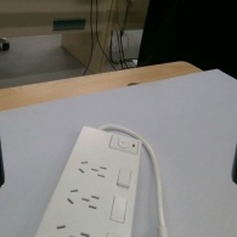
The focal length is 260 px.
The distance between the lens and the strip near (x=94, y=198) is 273 millimetres.
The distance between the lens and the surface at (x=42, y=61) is 1926 millimetres.
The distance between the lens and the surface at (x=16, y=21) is 1361 millimetres.
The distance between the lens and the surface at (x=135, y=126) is 434 millimetres.
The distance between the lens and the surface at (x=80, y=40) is 1914 millimetres.
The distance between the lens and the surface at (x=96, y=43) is 1764 millimetres.
